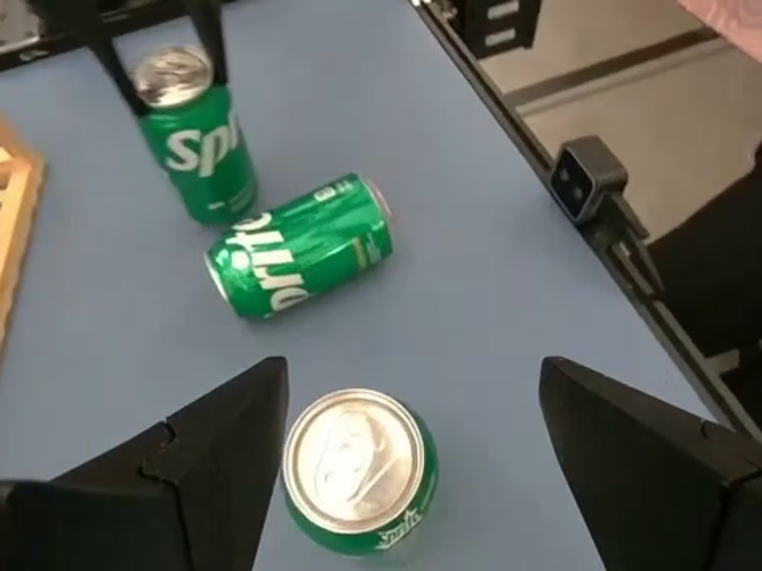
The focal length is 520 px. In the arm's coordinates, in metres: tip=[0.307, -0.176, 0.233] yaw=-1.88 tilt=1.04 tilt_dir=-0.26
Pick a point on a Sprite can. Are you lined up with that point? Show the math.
Sprite can: at (191, 129)
Where the gripper would land if lowered vertically: (419, 524)
Gap right in the picture ≈ -0.127 m
Gap up in the picture ≈ 0.229 m
Picture right, in the arm's axes = (cos(yaw), sin(yaw)) = (cos(-1.88), sin(-1.88)) = (-0.304, -0.953)
Picture up, in the arm's axes = (-sin(yaw), cos(yaw)) = (0.953, -0.304)
Move = gap right × picture right + gap up × picture up = -0.127 × (-0.304, -0.953) + 0.229 × (0.953, -0.304) = (0.257, 0.051) m
Target = tip + move = (0.307, -0.176) + (0.257, 0.051) = (0.564, -0.125) m
Distance to move = √(0.257² + 0.051²) = 0.262 m
Lined up (within 0.02 m)? 0.262 ≥ 0.02, so no
